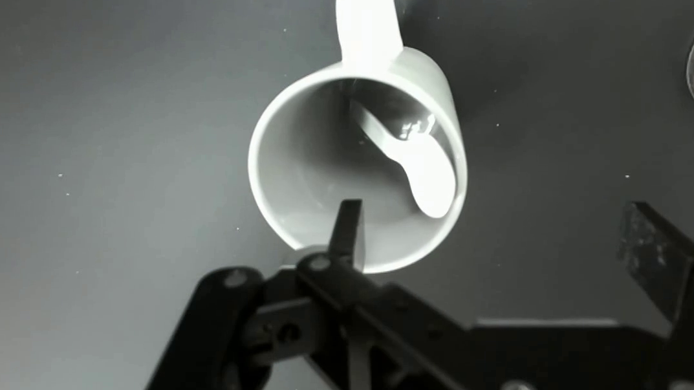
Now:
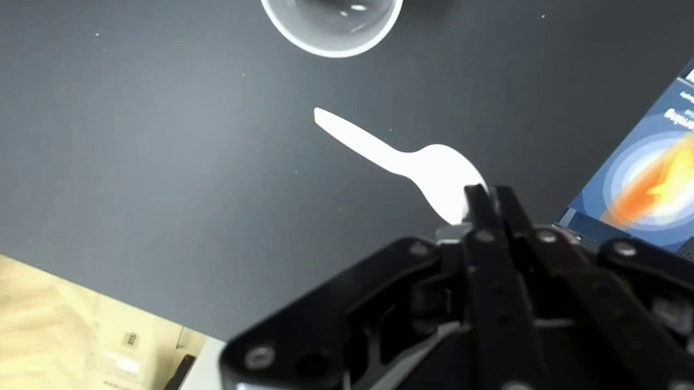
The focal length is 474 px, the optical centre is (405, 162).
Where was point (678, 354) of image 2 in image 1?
on the gripper
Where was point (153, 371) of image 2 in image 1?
out of view
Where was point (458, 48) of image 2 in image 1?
[517, 211]
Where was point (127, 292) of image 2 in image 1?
out of view
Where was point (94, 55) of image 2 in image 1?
[61, 204]
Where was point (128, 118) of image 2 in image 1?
[97, 277]
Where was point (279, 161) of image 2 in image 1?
hidden
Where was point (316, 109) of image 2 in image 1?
hidden
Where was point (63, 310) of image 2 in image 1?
out of view
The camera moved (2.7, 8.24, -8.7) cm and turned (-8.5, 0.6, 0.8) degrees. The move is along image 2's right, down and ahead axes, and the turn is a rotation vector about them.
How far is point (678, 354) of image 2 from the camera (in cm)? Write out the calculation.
In image 1: it moves with the camera, so can't triangulate
Depth ≈ 7.6 cm
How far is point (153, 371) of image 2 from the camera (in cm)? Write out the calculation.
In image 1: out of view, so can't triangulate
Depth ≈ 193.4 cm
